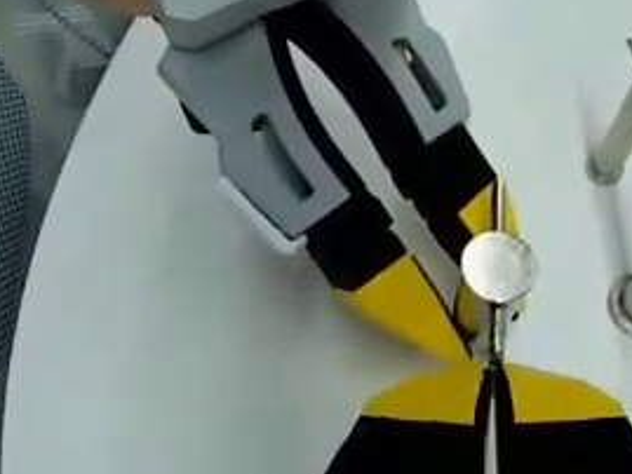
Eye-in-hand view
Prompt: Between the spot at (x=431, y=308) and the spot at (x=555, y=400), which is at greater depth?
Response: spot at (x=431, y=308)

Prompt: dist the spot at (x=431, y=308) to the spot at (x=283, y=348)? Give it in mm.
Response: 65

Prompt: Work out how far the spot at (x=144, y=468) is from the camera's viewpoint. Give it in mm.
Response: 169

